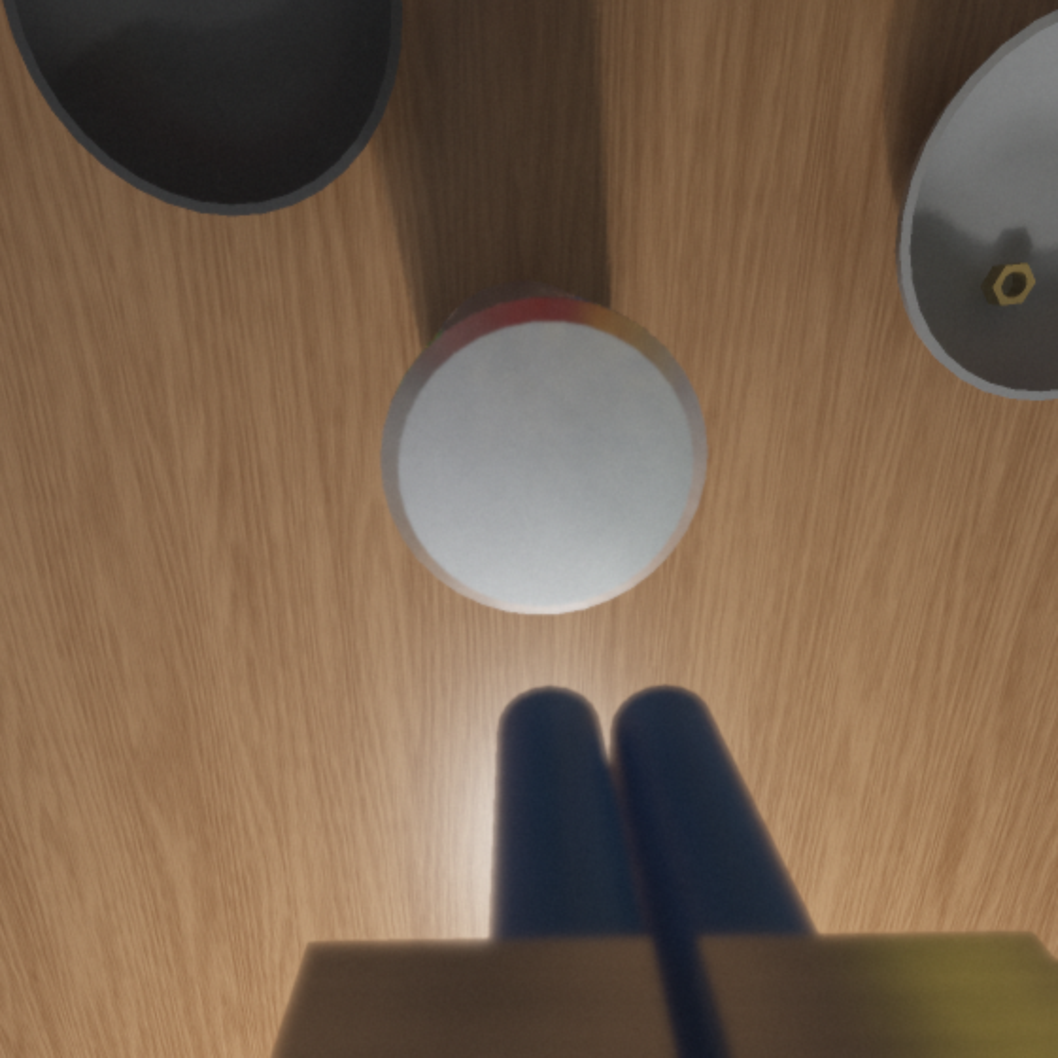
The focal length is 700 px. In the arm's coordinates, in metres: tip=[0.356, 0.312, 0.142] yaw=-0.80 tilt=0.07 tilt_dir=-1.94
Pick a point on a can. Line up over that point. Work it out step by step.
Can: at (543, 452)
Where the gripper would land: (554, 544)
Error right in the picture: about -0.002 m
Error up in the picture: about 0.019 m
Picture right, in the arm's axes = (cos(yaw), sin(yaw)) = (cos(-0.80), sin(-0.80)) = (0.697, -0.717)
Picture up, in the arm's axes = (-sin(yaw), cos(yaw)) = (0.717, 0.697)
Move = error right * picture right + error up * picture up = -0.002 * (0.697, -0.717) + 0.019 * (0.717, 0.697) = (0.012, 0.015) m
Goal = tip + move = (0.356, 0.312) + (0.012, 0.015) = (0.368, 0.327) m
Length of the move = sqrt(0.012^2 + 0.015^2) = 0.019 m
Lined up already (within 0.02 m)? 0.019 < 0.02, so yes
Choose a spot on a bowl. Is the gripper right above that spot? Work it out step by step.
Bowl: at (216, 91)
Where the gripper would land: (554, 544)
Error right in the picture: about -0.096 m
Error up in the picture: about 0.101 m
Picture right, in the arm's axes = (cos(yaw), sin(yaw)) = (cos(-0.80), sin(-0.80)) = (0.697, -0.717)
Picture up, in the arm's axes = (-sin(yaw), cos(yaw)) = (0.717, 0.697)
Move = error right * picture right + error up * picture up = -0.096 * (0.697, -0.717) + 0.101 * (0.717, 0.697) = (0.006, 0.139) m
Goal = tip + move = (0.356, 0.312) + (0.006, 0.139) = (0.362, 0.451) m
Length of the move = sqrt(0.006^2 + 0.139^2) = 0.139 m
Lined up (within 0.02 m)? 0.139 >= 0.02, so no
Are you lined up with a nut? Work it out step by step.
Nut: at (1015, 291)
Where the gripper would land: (554, 544)
Error right in the picture: about 0.168 m
Error up in the picture: about 0.045 m
Picture right, in the arm's axes = (cos(yaw), sin(yaw)) = (cos(-0.80), sin(-0.80)) = (0.697, -0.717)
Picture up, in the arm's axes = (-sin(yaw), cos(yaw)) = (0.717, 0.697)
Move = error right * picture right + error up * picture up = 0.168 * (0.697, -0.717) + 0.045 * (0.717, 0.697) = (0.149, -0.089) m
Goal = tip + move = (0.356, 0.312) + (0.149, -0.089) = (0.505, 0.223) m
Length of the move = sqrt(0.149^2 + (-0.089)^2) = 0.174 m
Lined up (within 0.02 m)? 0.174 >= 0.02, so no
